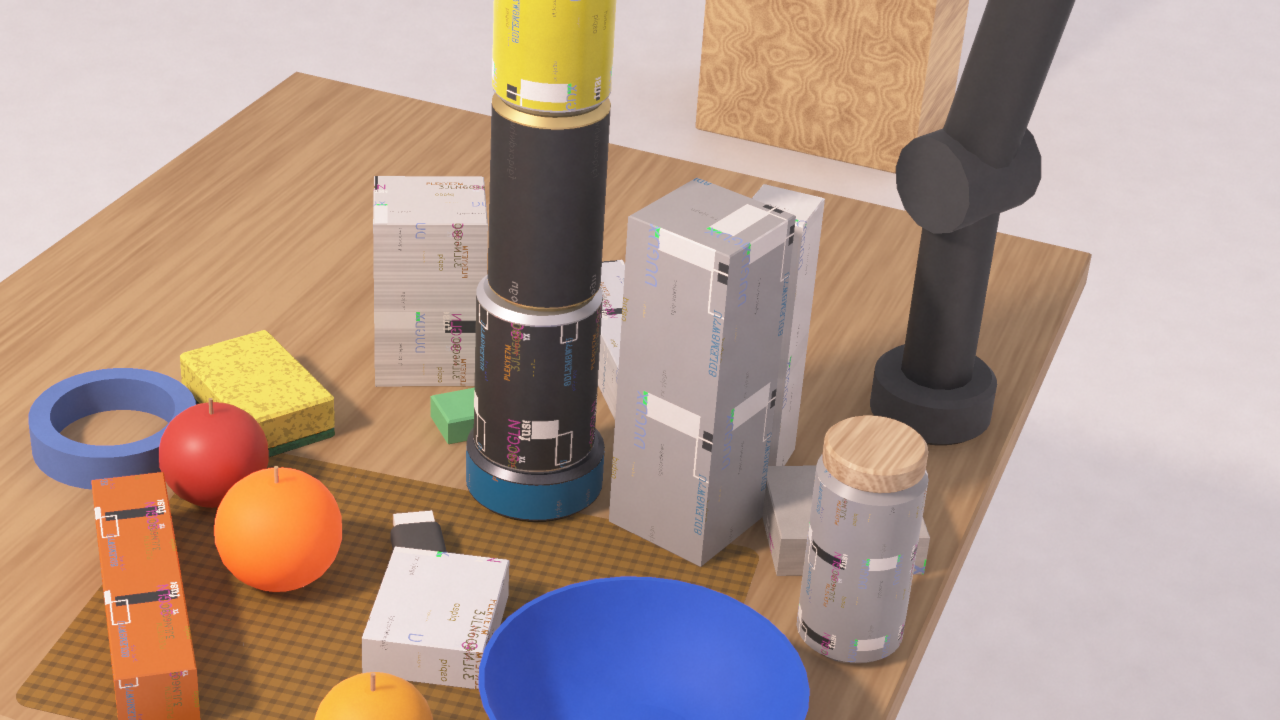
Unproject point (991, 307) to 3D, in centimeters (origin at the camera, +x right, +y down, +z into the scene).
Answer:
(25.8, -3.9, 149.6)

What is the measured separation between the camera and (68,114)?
3.060 m

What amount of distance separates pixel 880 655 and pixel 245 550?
1.175 ft

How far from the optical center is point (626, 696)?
110.1 cm

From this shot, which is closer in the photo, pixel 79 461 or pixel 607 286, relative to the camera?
pixel 79 461

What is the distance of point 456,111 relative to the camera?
67.98 inches

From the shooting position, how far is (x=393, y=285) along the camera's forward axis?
1316 mm

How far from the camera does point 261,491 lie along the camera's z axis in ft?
3.736

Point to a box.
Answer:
(698,367)

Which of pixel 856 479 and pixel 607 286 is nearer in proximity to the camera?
pixel 856 479

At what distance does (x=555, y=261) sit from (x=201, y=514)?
27.4 cm

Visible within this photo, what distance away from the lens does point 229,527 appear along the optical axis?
3.724 feet

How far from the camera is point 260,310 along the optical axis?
143.1cm

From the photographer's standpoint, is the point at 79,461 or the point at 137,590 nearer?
the point at 137,590

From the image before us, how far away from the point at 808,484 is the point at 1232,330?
163.1 centimetres

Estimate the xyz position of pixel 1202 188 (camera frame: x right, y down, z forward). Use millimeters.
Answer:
(849, -259, 3075)

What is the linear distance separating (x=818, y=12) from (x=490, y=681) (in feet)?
6.787

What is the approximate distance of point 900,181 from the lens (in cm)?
127.3
